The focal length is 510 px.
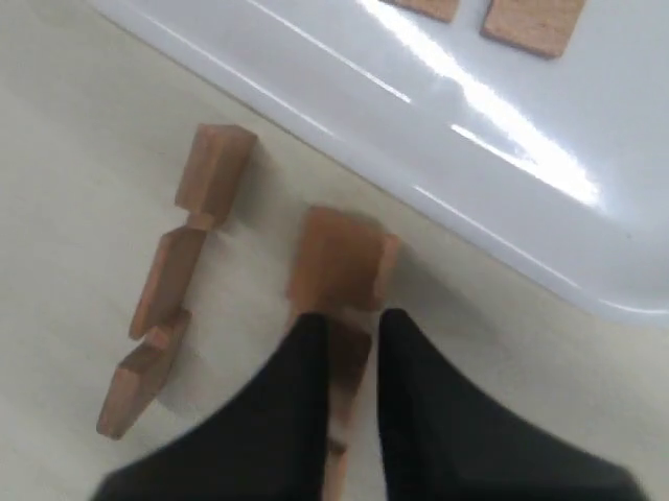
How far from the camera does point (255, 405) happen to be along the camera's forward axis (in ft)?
0.252

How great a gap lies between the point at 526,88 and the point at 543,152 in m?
0.016

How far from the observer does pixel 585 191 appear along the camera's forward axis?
126 millimetres

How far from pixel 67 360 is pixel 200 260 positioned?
49 mm

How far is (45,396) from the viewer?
0.488 ft

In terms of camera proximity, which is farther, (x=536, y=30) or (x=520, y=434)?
(x=536, y=30)

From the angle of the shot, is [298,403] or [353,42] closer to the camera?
[298,403]

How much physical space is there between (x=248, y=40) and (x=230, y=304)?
0.222 ft

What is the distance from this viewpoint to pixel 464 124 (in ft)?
0.407

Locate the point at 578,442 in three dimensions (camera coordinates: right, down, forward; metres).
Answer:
(0.067, 0.058, 0.142)

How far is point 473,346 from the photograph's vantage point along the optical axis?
138mm

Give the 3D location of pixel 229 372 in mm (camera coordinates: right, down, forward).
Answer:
(-29, 40, 144)

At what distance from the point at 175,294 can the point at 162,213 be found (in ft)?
0.071

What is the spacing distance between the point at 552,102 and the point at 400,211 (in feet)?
0.143

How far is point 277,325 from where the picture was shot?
14.0 cm

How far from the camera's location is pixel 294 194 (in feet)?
0.434

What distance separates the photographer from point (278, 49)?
0.402ft

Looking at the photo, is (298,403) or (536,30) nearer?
(298,403)

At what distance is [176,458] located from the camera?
0.200 ft

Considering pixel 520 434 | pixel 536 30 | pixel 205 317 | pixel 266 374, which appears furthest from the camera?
pixel 205 317

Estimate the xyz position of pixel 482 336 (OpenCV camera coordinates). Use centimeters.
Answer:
(3.9, 2.8, 13.7)

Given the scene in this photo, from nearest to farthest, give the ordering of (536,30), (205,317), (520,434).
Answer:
(520,434), (536,30), (205,317)

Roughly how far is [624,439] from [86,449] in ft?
0.497
